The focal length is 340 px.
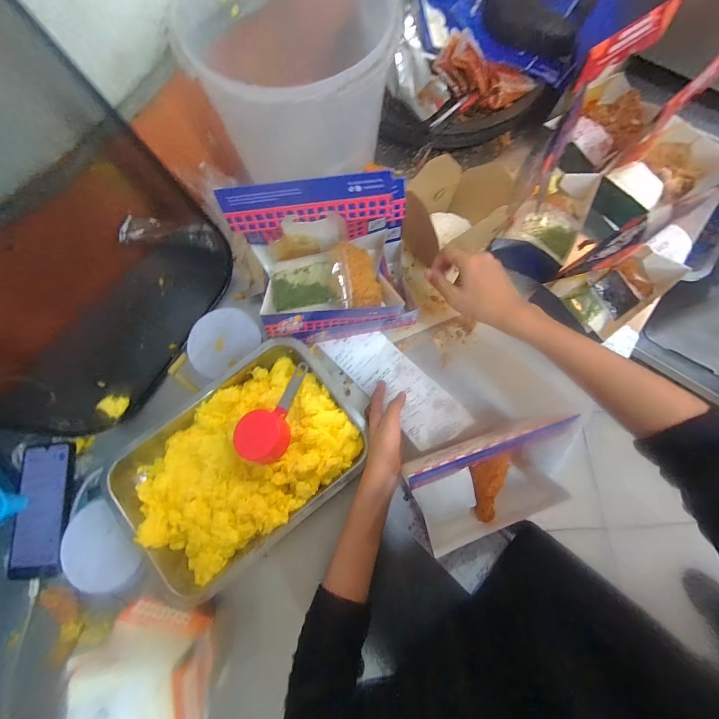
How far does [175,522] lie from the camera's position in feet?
1.375

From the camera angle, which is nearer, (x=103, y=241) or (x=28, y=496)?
(x=28, y=496)

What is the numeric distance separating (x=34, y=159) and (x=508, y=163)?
0.683m

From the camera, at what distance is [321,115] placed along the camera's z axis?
40.6cm

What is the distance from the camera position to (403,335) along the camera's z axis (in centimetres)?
48.4

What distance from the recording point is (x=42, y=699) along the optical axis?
1.367ft

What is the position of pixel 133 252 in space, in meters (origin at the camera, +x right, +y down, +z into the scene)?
(-0.369, -0.174, 0.555)

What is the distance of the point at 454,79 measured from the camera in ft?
1.807

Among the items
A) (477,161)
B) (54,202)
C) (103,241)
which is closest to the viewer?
(54,202)

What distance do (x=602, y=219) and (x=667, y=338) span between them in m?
0.891

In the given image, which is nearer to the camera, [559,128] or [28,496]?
[28,496]

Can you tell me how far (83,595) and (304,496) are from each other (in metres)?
0.307

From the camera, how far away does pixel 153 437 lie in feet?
1.491

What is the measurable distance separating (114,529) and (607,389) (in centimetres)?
58.5

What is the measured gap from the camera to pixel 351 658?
35.4 cm

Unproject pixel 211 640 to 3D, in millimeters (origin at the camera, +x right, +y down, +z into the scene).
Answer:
(-166, 315, 381)

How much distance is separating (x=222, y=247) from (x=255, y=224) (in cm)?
18.7

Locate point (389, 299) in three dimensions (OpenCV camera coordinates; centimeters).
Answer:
(4.1, -8.0, 45.2)

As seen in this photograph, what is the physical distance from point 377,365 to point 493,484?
21.2 centimetres

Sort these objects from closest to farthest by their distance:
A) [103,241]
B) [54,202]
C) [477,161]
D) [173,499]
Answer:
1. [173,499]
2. [54,202]
3. [103,241]
4. [477,161]

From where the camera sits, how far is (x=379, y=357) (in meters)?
0.480

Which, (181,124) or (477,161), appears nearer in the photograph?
(181,124)

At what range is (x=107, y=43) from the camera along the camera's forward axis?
39.0 cm
